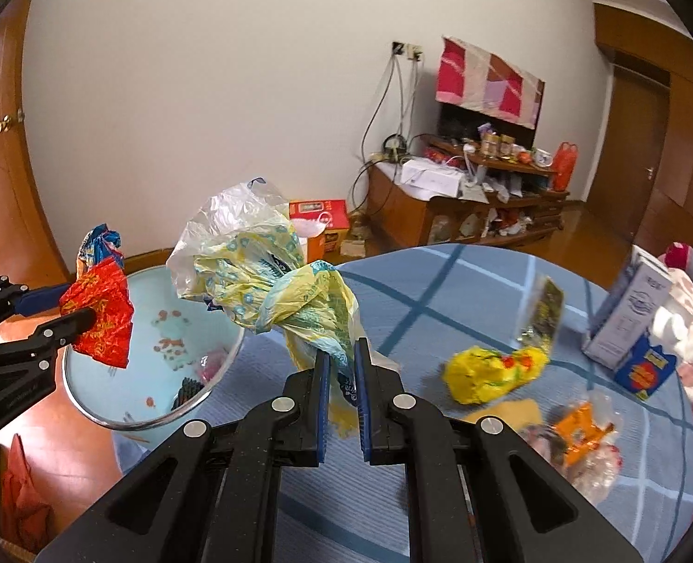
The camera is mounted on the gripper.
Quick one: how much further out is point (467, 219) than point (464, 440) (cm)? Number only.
123.4

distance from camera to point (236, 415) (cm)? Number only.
17.4

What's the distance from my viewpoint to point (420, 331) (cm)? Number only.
25.2

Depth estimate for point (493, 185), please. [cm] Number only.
124.1

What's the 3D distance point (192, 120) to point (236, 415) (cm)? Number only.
125.3

